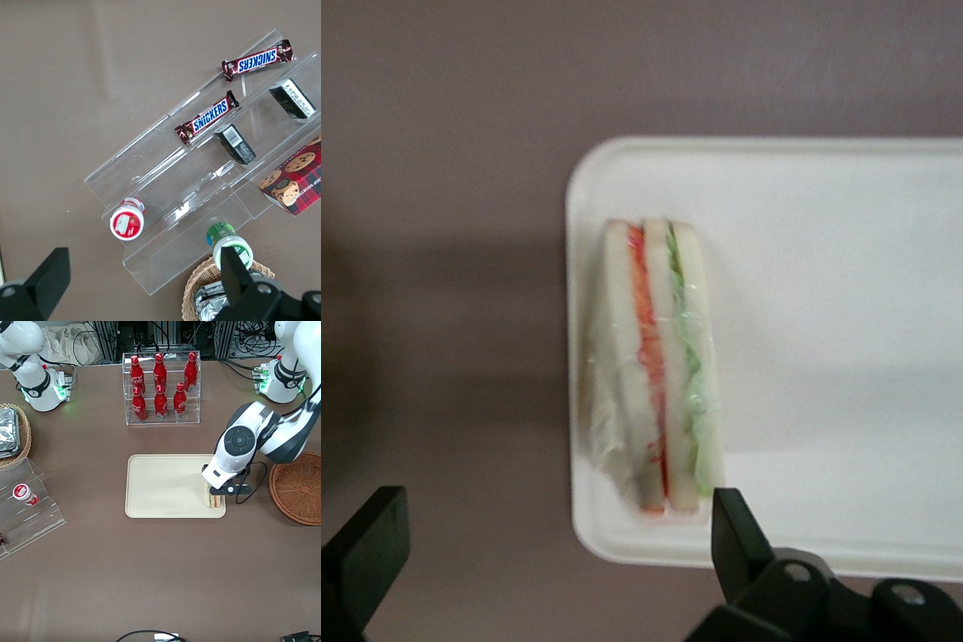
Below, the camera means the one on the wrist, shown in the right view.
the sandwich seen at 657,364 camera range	24.5 centimeters
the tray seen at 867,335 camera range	30.5 centimeters
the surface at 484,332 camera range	30.9 centimeters
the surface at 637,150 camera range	27.6 centimeters
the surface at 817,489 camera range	33.6 centimeters
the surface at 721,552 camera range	13.6 centimeters
